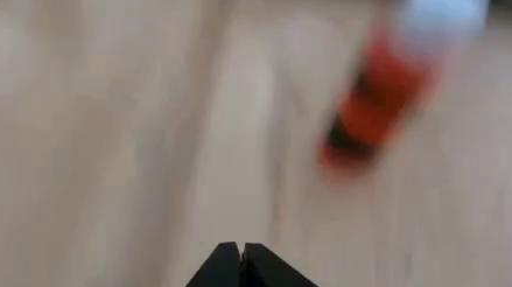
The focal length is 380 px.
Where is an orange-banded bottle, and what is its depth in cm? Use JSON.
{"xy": [439, 16], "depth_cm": 13.6}
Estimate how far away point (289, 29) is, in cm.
26.5
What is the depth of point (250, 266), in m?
0.09
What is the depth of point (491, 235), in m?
0.19
